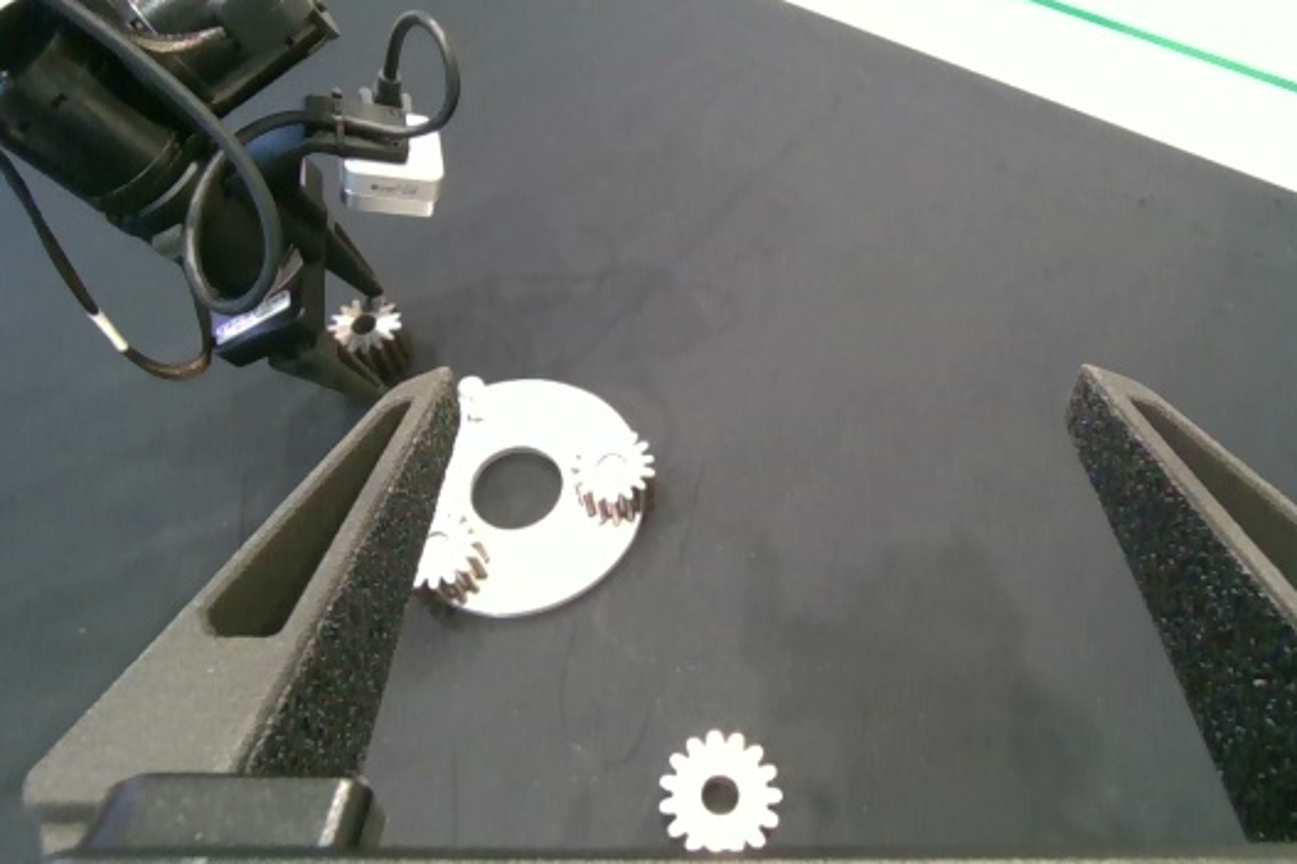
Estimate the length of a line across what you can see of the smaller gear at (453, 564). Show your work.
Physical size ≈ 3.9 cm
Edges: (442, 600), (467, 523)
Size in the image = √((467 − 442)² + (600 − 523)²) = 81 px
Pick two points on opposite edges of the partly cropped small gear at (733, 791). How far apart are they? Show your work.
Physical size ≈ 4.6 cm
Edges: (668, 791), (778, 791)
Size in the image = 778 − 668 = 110 px
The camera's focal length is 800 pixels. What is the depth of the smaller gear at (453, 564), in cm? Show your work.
Depth = focal length × physical size / size in the image = 800 × 3.9 / 81 = 38.5 cm
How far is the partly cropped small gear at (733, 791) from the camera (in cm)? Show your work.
Depth = focal length × physical size / size in the image = 800 × 4.6 / 110 = 33.5 cm
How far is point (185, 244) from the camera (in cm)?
31.6
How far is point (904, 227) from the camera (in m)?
0.542
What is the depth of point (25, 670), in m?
0.387
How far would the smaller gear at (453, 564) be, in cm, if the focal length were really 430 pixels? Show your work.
Depth = focal length × physical size / size in the image = 430 × 3.9 / 81 = 20.7 cm
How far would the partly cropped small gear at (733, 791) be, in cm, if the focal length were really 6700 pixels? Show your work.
Depth = focal length × physical size / size in the image = 6700 × 4.6 / 110 = 280.2 cm
